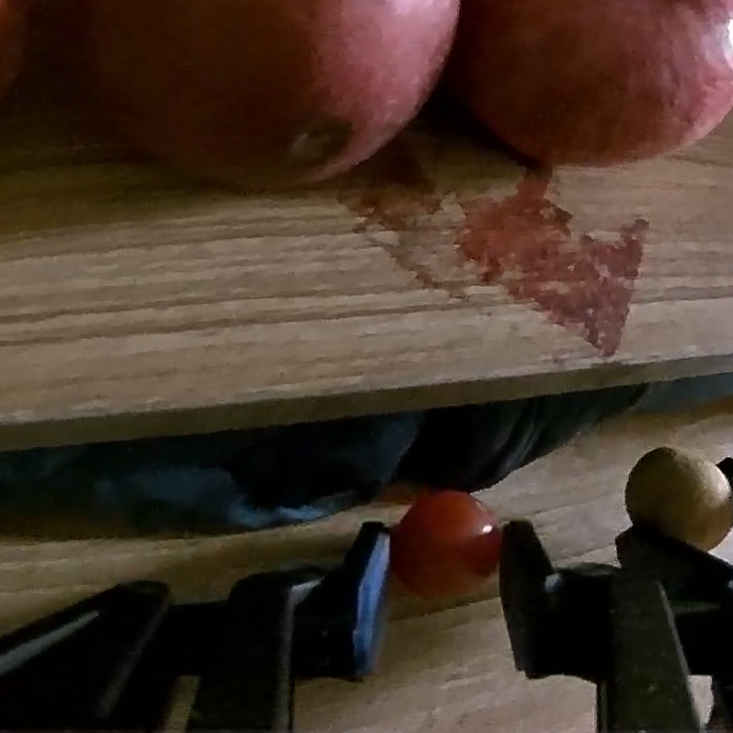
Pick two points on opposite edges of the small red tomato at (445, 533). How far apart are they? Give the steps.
Real span ~ 2.2 cm
Edges: (445, 491), (445, 594)
Span in pixels = 594 - 491 = 103 px
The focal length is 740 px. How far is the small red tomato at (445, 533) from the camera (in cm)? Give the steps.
Depth = focal length * real span / span in pixels = 740 * 2.2 / 103 = 15.8 cm
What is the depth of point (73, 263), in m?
0.111
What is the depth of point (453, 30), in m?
0.117
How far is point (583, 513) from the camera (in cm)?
20.0
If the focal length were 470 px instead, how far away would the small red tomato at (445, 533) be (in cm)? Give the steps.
Depth = focal length * real span / span in pixels = 470 * 2.2 / 103 = 10.0 cm
